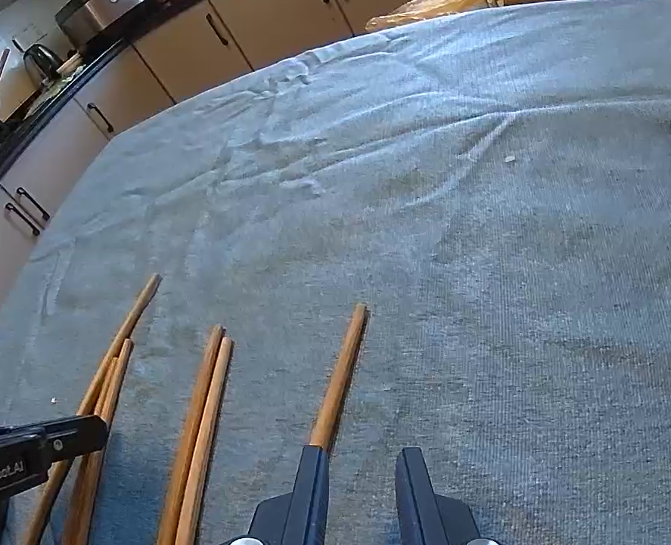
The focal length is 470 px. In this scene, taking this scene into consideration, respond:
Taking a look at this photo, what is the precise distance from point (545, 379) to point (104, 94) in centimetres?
155.9

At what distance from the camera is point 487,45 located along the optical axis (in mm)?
328

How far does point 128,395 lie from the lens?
9.22 inches

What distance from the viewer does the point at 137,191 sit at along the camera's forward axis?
41.2 cm

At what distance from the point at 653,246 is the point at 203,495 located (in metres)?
0.220

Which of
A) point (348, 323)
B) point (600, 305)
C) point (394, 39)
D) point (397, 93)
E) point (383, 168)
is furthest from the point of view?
point (394, 39)

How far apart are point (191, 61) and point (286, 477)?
1.618m

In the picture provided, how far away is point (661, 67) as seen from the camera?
236mm

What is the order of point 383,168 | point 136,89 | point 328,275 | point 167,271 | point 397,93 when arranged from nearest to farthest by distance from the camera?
point 328,275, point 383,168, point 167,271, point 397,93, point 136,89

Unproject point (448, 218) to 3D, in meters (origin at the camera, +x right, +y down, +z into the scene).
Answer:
(0.054, -0.027, 0.220)

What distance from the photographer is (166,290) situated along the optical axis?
0.281 metres

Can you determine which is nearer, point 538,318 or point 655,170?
point 538,318

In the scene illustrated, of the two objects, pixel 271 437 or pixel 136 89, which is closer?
pixel 271 437

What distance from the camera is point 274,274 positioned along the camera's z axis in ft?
0.805

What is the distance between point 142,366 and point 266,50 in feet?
4.634

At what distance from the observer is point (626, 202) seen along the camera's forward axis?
18.2 centimetres

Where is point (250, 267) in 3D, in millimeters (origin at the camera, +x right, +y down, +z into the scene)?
(-48, -3, 258)

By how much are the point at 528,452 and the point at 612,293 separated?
7.3 cm

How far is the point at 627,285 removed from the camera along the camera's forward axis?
0.158 metres

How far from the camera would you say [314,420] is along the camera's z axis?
0.178 meters

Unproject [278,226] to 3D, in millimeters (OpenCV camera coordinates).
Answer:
(-33, -27, 271)

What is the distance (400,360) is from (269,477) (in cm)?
7.0

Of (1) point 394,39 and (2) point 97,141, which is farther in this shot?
(2) point 97,141
